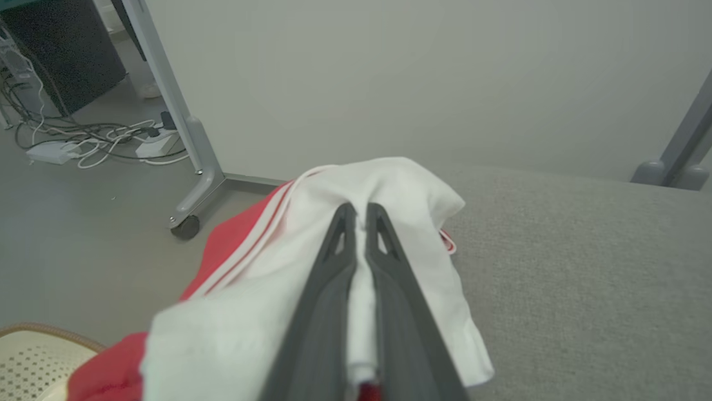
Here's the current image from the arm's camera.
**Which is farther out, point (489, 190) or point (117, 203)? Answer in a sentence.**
From the camera's viewpoint, the farther of point (489, 190) and point (117, 203) is point (117, 203).

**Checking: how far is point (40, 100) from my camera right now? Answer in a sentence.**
Along the camera's viewing axis, point (40, 100) is 146.9 centimeters out.

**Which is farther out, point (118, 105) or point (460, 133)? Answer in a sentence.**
Of point (118, 105) and point (460, 133), the camera is farther from point (118, 105).

